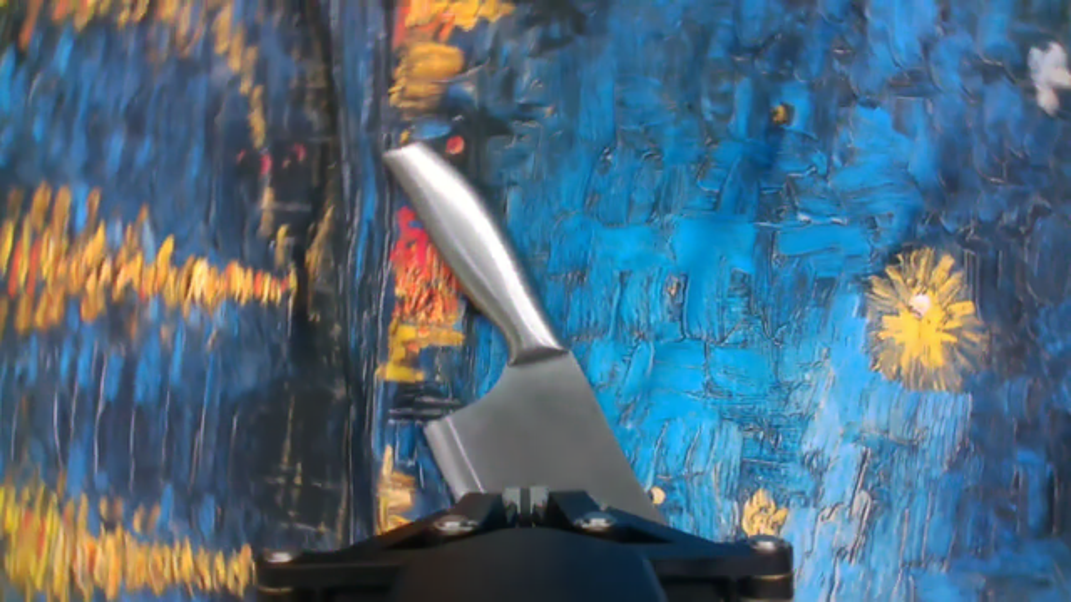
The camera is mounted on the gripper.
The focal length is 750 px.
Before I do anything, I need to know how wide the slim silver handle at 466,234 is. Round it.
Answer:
3 cm
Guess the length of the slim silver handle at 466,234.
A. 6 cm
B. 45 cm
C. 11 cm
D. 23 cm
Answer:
C. 11 cm
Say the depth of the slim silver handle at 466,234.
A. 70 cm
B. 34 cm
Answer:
B. 34 cm
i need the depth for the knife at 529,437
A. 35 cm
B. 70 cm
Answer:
A. 35 cm
